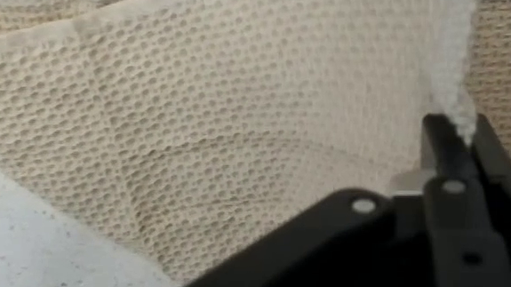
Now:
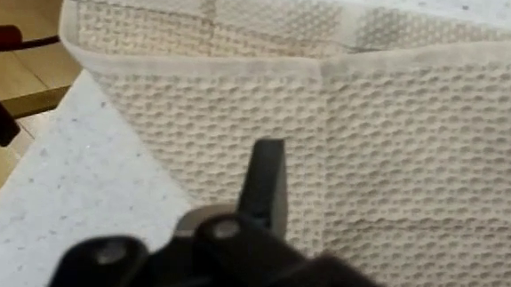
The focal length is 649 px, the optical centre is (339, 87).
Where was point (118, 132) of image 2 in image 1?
out of view
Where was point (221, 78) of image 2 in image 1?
out of view
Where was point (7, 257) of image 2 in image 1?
out of view
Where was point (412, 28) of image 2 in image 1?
out of view
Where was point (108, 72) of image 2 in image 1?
out of view
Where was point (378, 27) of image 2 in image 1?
out of view
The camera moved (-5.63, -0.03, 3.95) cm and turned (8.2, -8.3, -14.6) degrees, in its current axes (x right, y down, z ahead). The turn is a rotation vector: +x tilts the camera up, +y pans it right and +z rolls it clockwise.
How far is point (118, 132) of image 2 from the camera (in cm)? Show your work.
In image 1: out of view, so can't triangulate
Estimated depth ≈ 28.7 cm
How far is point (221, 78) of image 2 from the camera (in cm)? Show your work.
In image 1: out of view, so can't triangulate
Estimated depth ≈ 23.9 cm
